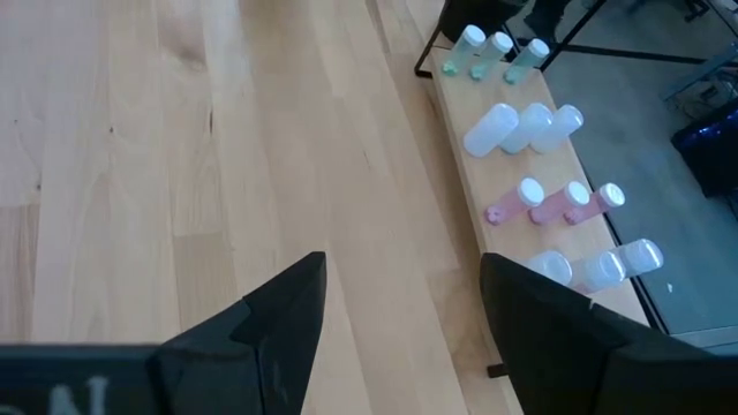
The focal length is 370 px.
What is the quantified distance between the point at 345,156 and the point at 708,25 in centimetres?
483.1

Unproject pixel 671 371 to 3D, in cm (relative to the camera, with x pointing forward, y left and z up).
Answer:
(4.7, -3.8, -2.1)

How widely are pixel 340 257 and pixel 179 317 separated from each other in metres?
0.150

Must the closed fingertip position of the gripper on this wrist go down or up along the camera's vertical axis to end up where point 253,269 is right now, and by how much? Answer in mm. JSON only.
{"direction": "down", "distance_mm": 39}

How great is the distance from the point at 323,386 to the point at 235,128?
10.59 inches

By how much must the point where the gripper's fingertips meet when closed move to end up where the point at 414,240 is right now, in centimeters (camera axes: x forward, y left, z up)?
(30.7, -3.8, -2.0)

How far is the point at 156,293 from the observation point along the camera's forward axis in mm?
304

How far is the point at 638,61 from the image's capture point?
2.886 metres

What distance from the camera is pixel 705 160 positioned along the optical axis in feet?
7.840

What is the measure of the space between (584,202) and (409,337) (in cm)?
22.1

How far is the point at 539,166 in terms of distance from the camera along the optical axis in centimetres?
47.4

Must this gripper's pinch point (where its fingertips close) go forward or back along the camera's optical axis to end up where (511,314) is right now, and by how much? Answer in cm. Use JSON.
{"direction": "back", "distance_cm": 2.3}

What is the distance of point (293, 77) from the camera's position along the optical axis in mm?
456

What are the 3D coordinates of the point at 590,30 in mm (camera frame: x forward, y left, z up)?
(2786, -1652, 1313)

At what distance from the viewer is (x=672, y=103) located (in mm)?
2783

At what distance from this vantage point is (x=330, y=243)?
0.379 metres

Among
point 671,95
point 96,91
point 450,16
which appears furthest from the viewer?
point 671,95

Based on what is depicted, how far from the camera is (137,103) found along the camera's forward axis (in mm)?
369

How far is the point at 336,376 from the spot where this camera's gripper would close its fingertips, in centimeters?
25.7

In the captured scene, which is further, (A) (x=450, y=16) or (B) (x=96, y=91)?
(A) (x=450, y=16)

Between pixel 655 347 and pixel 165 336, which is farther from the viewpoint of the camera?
pixel 165 336

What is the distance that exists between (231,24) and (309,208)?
0.257 m

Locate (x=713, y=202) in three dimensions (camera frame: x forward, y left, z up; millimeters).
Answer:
(2378, -2192, 22)

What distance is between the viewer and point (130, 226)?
319 millimetres

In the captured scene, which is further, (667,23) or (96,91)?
(667,23)

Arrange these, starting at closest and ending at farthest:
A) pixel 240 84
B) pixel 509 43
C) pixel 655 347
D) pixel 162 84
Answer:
pixel 655 347 < pixel 162 84 < pixel 240 84 < pixel 509 43

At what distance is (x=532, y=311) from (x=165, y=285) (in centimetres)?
31.2
